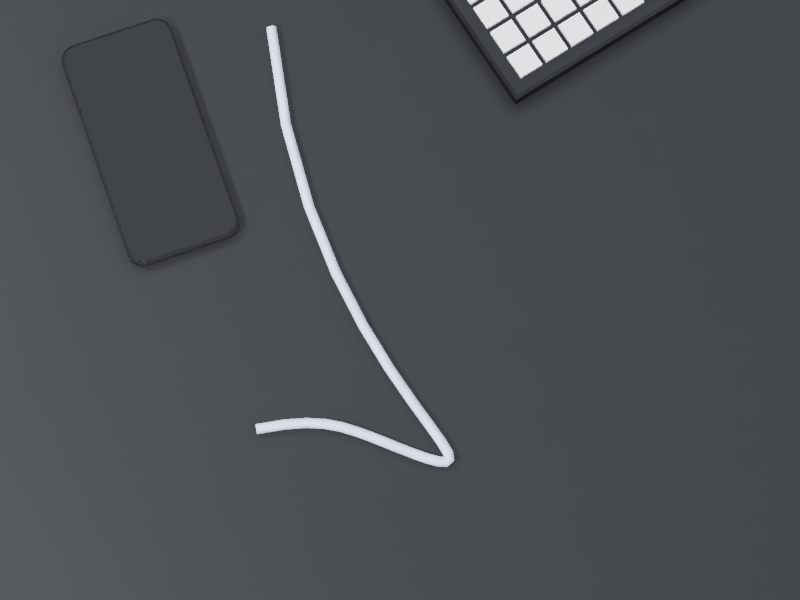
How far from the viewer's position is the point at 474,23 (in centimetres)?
197.2

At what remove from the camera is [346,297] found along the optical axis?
193.7cm

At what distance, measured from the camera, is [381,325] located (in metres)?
1.939

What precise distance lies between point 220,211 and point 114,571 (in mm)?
230

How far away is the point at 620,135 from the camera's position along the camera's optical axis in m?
1.970

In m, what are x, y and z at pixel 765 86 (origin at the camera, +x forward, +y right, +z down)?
(1.978, 0.228, -0.133)

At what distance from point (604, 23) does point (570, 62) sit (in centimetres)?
3.3

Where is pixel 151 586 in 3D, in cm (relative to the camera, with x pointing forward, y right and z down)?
(189.9, -14.9, 17.2)

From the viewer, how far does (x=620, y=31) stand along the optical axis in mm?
1972

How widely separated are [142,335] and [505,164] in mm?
248

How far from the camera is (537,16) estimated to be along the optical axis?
1.970m

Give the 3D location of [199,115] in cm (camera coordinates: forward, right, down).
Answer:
(196.2, -12.4, -11.4)

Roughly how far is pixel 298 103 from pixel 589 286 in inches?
8.44

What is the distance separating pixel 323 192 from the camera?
1.959m

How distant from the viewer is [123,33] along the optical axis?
197.4 centimetres

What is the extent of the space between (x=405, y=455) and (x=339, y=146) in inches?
7.88

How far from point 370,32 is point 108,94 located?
168 millimetres

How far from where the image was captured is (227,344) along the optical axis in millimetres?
1935
